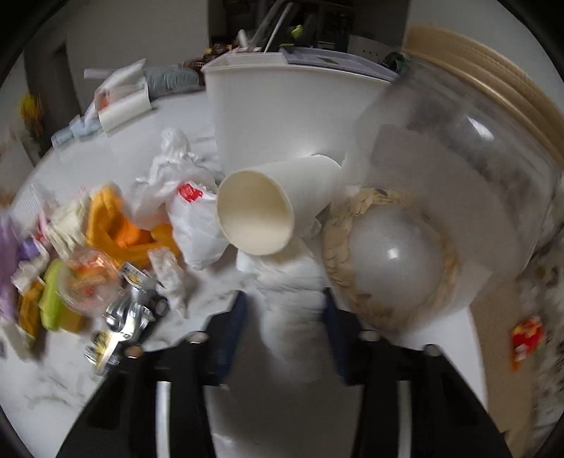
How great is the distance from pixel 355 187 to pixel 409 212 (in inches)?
1.87

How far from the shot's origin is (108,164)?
0.699 ft

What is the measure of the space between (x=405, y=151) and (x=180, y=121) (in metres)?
0.315

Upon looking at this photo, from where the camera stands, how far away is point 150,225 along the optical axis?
0.362 ft

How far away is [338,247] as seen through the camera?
14.2cm

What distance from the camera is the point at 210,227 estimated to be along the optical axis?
0.362ft

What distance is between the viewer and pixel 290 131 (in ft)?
0.451

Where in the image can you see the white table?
(63, 380)

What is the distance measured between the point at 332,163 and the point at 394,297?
0.323ft

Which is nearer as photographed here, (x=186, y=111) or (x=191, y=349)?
(x=191, y=349)

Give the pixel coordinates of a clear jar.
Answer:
(455,197)

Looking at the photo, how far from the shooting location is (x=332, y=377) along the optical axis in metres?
0.105

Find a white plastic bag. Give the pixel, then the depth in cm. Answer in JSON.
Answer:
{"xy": [197, 222], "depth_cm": 11.0}

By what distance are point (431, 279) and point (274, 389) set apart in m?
0.123

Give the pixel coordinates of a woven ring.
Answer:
[338, 242]

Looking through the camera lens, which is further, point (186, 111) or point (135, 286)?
point (186, 111)

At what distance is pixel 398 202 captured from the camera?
0.495ft

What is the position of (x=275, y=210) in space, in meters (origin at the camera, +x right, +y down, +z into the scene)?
(-0.004, -0.014, 0.092)

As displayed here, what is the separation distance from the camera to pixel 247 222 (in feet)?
0.316

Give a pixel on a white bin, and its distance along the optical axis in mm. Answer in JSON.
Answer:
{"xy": [282, 105], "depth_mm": 121}

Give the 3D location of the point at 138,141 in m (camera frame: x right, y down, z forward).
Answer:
(-0.218, -0.154, 0.243)

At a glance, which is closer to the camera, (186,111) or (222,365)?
(222,365)
